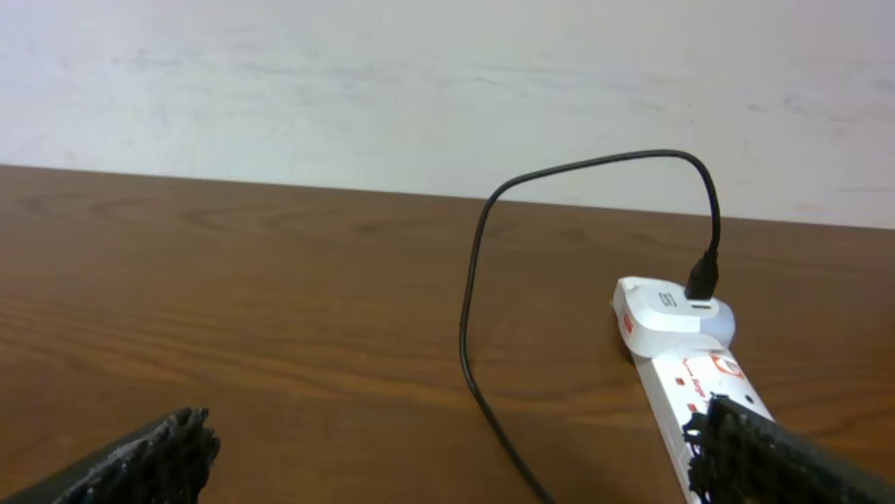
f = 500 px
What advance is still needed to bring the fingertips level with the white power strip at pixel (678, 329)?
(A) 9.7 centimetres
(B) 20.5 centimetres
(B) 20.5 centimetres
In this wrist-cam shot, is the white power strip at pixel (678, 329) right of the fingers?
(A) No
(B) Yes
(B) Yes
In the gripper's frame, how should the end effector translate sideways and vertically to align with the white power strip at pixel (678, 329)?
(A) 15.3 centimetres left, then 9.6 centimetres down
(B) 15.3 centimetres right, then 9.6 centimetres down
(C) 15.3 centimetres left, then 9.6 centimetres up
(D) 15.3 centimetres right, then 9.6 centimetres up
(B) 15.3 centimetres right, then 9.6 centimetres down
